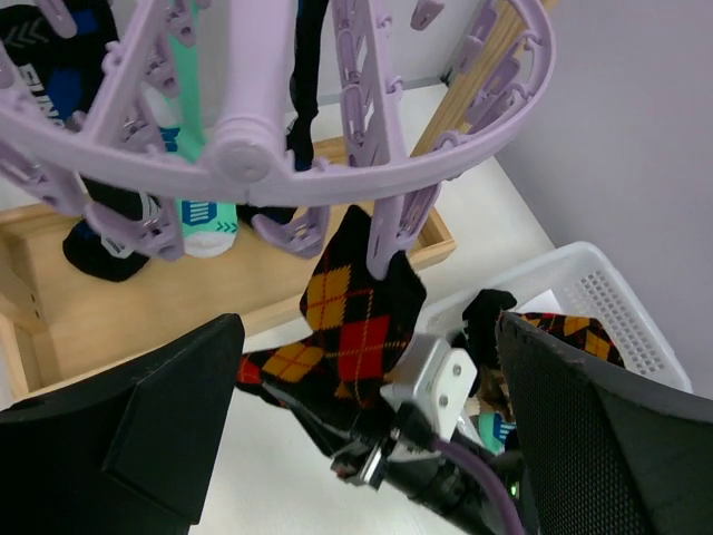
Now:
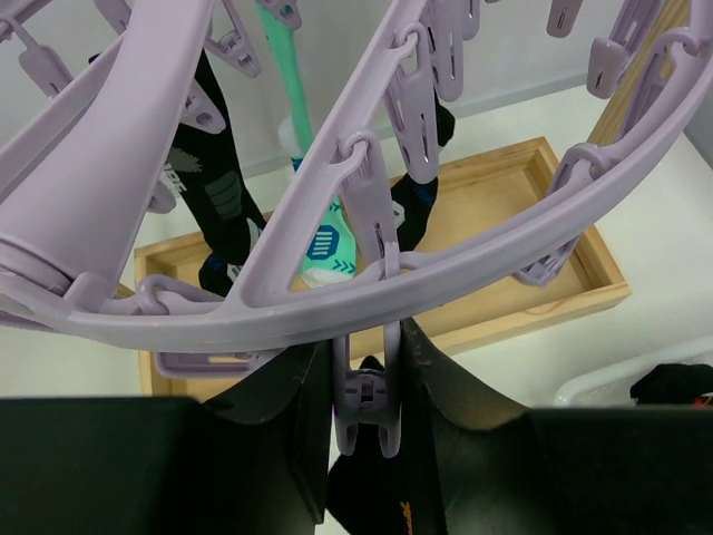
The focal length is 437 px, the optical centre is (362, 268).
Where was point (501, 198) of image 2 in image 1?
hidden
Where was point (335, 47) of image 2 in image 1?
[209, 25]
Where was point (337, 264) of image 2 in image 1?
[219, 226]
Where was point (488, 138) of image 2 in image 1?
[340, 126]
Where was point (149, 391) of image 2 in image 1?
[19, 369]
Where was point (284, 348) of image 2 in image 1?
on the gripper
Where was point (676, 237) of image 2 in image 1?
[480, 209]
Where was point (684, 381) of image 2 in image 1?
[496, 300]
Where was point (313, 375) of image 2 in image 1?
on the gripper
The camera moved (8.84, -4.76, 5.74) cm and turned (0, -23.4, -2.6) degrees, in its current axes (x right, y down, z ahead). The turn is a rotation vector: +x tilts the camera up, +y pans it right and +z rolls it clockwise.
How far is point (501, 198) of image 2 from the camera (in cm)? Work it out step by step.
In image 1: hidden, so can't triangulate
Depth by eye ≈ 60.1 cm
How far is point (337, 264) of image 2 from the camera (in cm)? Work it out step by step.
In image 1: (219, 226)
Lens distortion: small
Corrected for the turn = (219, 226) rotated by (0, 23.4, 2.6) degrees = (404, 226)
Disparity in x = 404 - 337 = 67 px
Pixels from centre = 404 - 362 = 42 px
Depth = (focal length × move right - pixels from centre × move ahead) / disparity = (437 × 8.84 - 42 × 5.74) / 67 = (3863.08 - 241.08) / 67 = 3622 / 67 = 54.1 cm
